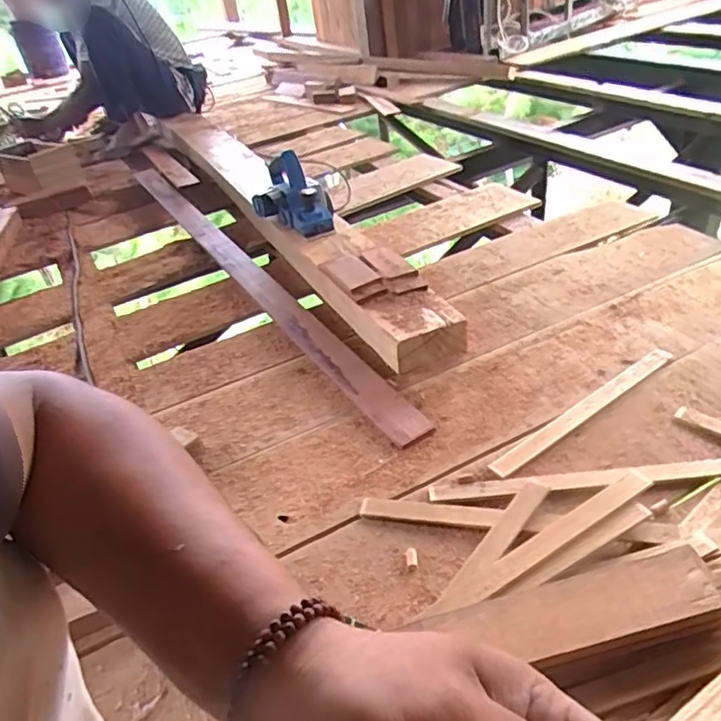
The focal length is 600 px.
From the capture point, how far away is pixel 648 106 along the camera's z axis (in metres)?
2.273

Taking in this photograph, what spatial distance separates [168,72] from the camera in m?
2.199

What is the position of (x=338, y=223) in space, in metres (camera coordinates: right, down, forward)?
(-0.051, -0.315, 1.370)

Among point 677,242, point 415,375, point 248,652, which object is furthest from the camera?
point 677,242

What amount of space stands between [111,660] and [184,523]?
0.534m

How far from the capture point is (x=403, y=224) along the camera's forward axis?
145.4cm

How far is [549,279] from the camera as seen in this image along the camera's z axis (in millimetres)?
1207

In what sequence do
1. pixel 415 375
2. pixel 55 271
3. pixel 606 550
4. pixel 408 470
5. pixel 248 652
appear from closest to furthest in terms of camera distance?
pixel 248 652 < pixel 606 550 < pixel 408 470 < pixel 415 375 < pixel 55 271

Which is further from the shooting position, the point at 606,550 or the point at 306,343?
the point at 306,343

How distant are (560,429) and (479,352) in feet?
0.751

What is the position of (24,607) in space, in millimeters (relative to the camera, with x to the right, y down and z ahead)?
(-158, 116, 280)

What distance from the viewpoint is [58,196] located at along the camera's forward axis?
5.993 feet

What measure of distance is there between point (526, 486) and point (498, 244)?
0.721 metres

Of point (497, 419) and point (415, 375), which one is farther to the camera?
point (415, 375)

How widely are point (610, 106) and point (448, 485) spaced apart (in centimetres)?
204.3

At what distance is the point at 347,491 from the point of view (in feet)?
2.728

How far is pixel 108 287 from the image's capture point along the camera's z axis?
141.3 cm

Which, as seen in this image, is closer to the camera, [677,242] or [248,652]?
[248,652]

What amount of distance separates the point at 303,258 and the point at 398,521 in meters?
0.657

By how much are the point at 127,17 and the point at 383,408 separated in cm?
172.6

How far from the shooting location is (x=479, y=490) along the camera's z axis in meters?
0.798

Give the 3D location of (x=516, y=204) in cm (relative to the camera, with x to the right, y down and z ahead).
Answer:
(39.0, -39.0, 149.2)

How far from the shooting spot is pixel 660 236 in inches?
51.31
